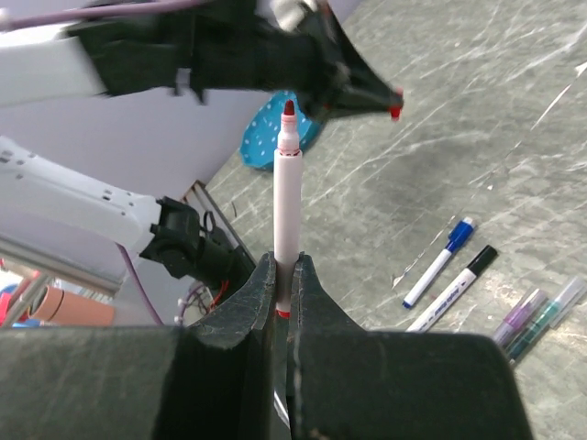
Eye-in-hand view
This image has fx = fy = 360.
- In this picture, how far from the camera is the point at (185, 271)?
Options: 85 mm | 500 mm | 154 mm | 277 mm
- 500 mm
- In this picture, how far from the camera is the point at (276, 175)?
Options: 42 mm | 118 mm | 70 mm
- 118 mm
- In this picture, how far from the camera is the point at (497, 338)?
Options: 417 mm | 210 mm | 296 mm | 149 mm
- 296 mm
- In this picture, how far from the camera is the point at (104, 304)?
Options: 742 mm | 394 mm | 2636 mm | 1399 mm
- 742 mm
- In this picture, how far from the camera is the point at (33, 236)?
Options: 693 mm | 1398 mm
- 693 mm
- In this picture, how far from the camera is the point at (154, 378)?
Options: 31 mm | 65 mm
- 31 mm
